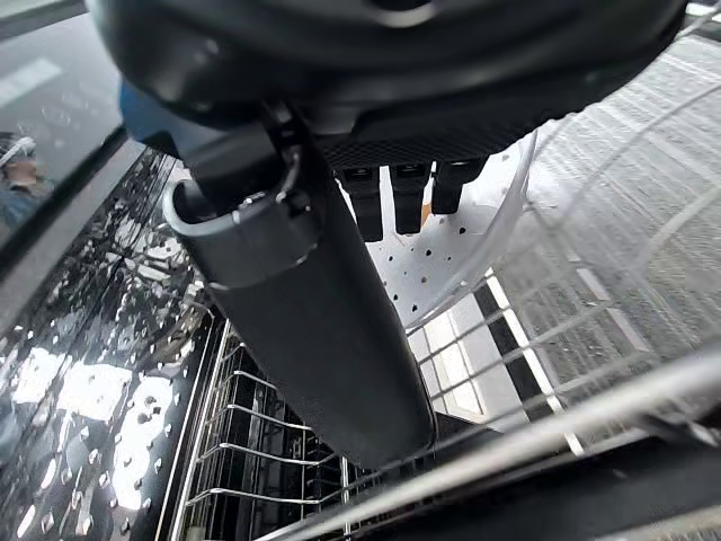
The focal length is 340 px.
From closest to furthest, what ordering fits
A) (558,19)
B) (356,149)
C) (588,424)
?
1. (558,19)
2. (356,149)
3. (588,424)

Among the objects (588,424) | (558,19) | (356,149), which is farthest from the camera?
(588,424)

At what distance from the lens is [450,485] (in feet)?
0.433

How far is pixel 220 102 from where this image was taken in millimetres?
48

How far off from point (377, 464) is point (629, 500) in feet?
0.299

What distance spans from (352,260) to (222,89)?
1.30 inches

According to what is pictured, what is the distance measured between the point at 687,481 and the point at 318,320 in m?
0.168

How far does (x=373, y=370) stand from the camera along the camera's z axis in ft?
0.243

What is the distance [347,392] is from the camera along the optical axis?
0.076 metres

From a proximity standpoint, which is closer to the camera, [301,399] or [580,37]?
[580,37]

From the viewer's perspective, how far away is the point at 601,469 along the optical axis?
0.404 feet

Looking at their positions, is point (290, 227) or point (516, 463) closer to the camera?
point (290, 227)

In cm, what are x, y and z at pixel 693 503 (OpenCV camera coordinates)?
(13.1, 8.7, 13.1)

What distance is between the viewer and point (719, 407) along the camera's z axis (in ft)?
0.360

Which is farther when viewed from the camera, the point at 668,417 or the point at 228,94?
the point at 668,417

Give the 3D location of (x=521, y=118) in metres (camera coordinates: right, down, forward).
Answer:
(0.027, -0.028, 0.058)

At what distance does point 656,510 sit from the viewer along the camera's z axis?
0.398 ft

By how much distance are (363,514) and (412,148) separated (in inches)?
5.95

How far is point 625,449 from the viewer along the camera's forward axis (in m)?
0.121

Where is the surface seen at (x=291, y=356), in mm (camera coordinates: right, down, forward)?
(-14, 15, 68)

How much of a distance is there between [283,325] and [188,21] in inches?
1.80

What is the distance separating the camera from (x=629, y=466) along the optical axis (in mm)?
122
